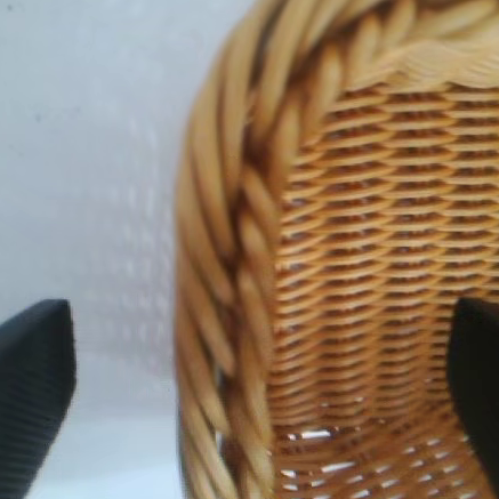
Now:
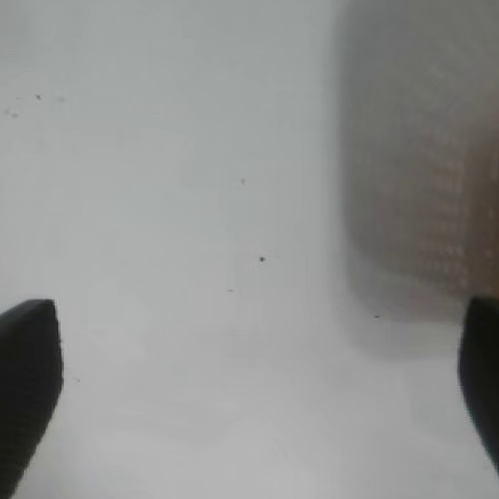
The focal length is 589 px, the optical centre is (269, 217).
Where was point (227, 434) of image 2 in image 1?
out of view
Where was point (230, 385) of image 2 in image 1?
out of view
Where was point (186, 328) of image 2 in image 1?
out of view
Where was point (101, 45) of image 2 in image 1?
out of view
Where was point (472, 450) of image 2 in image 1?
out of view
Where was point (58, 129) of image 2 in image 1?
out of view
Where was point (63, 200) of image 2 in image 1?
out of view
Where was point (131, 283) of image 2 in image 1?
out of view
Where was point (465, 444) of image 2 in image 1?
out of view
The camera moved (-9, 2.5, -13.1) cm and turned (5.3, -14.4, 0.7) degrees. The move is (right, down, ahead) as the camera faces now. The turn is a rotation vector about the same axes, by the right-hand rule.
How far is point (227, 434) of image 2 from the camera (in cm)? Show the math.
In image 1: out of view, so can't triangulate
Depth by eye ≈ 33.0 cm
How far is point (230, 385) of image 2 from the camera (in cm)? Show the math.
In image 1: out of view, so can't triangulate
Depth by eye ≈ 32.2 cm
